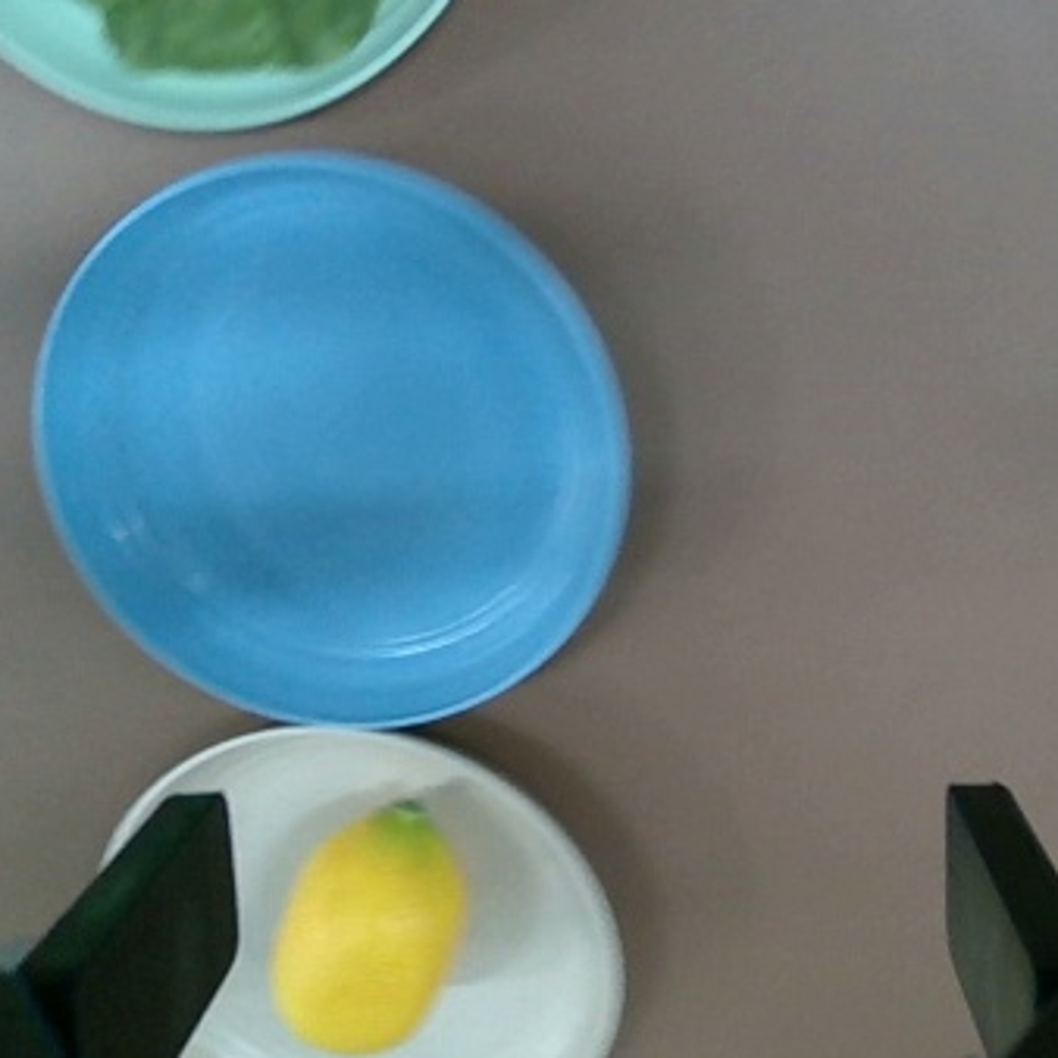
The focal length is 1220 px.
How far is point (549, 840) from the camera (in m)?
0.417
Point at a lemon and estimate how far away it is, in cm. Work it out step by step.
Location: (370, 934)
Opposite edges: (313, 1046), (428, 817)
Apparent size = sqrt((428 - 313)^2 + (1046 - 817)^2) = 256 px
Physical size ≈ 8.1 cm
Distance = focal length * physical size / apparent size = 1220 * 8.1 / 256 = 38.6 cm
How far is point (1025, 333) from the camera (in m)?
0.388
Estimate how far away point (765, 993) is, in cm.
46.2
